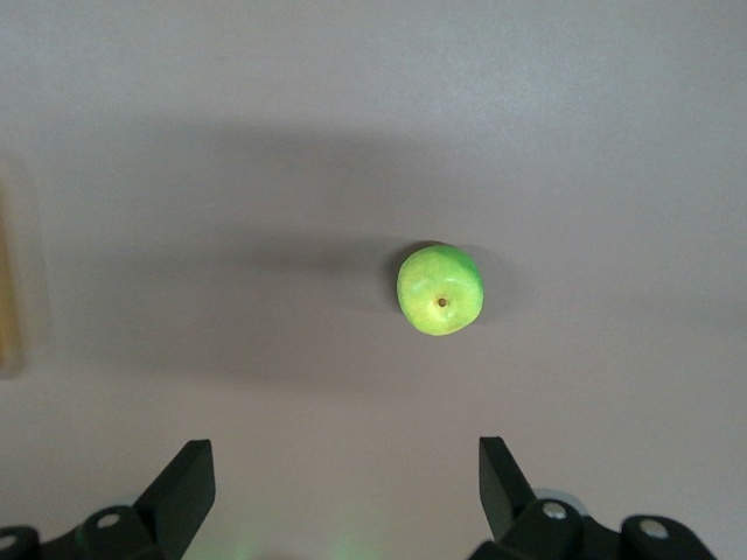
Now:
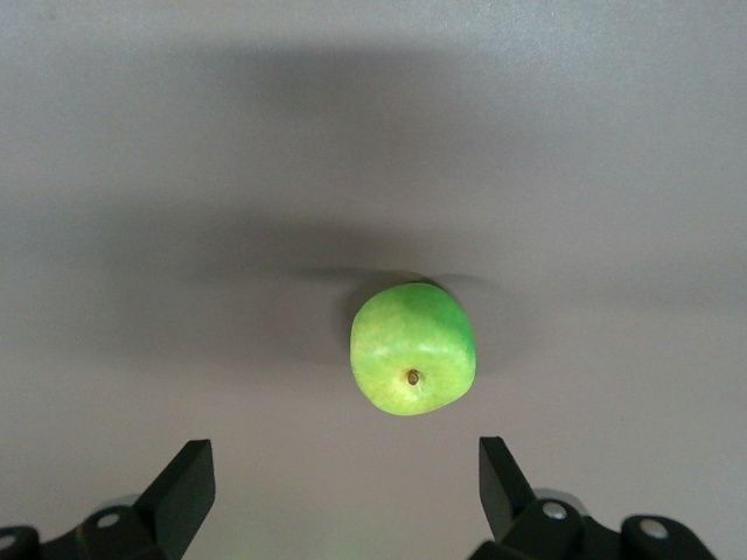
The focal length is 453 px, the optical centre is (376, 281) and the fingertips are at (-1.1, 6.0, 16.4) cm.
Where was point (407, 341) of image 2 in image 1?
[441, 273]
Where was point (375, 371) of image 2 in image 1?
[418, 294]
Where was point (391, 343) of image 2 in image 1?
[431, 275]
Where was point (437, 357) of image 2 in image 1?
[460, 285]
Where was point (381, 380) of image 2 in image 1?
[421, 301]
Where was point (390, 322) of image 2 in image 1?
[430, 262]
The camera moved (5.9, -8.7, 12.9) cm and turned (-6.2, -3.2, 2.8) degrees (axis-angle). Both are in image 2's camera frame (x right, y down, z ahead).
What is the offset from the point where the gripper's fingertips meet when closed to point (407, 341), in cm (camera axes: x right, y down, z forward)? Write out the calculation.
In image 1: (441, 273)
Lens distortion: small
Without the rotation = (441, 273) rotated by (6.2, 3.2, -2.8) degrees = (466, 220)
Disparity in y = 220 - 341 = -121 px
Pixels from centre = 220 - 281 = -61 px
Depth = (focal length * move down - pixels from centre * move ahead) / disparity = (453 * (-8.7) - (-61) * 12.9) / (-121) = (-3941.1 - (-786.9)) / (-121) = -3154.2 / (-121) = 26.1 cm
Right of the camera = (x - centre x) * depth / focal length = (407 - 376) * 26.1 / 453 = 1.8 cm
Down from the camera = (y - centre y) * depth / focal length = (341 - 281) * 26.1 / 453 = 3.5 cm
Offset = (right, down, depth) - fingertips = (1.8, 3.5, 26.1) - (-1.1, 6.0, 16.4) = (2.9, -2.5, 9.7) cm
Between the fingers? no
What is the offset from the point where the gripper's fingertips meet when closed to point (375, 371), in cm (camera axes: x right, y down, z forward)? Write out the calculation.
In image 1: (418, 294)
Lens distortion: small
Without the rotation = (418, 294) rotated by (6.2, 3.2, -2.8) degrees = (443, 242)
Disparity in y = 242 - 371 = -129 px
Pixels from centre = 242 - 281 = -39 px
Depth = (focal length * move down - pixels from centre * move ahead) / disparity = (453 * (-8.7) - (-39) * 12.9) / (-129) = (-3941.1 - (-503.1)) / (-129) = -3438 / (-129) = 26.7 cm
Right of the camera = (x - centre x) * depth / focal length = (375 - 376) * 26.7 / 453 = -0.1 cm
Down from the camera = (y - centre y) * depth / focal length = (371 - 281) * 26.7 / 453 = 5.3 cm
Offset = (right, down, depth) - fingertips = (-0.1, 5.3, 26.7) - (-1.1, 6.0, 16.4) = (1.0, -0.7, 10.3) cm
Between the fingers? no
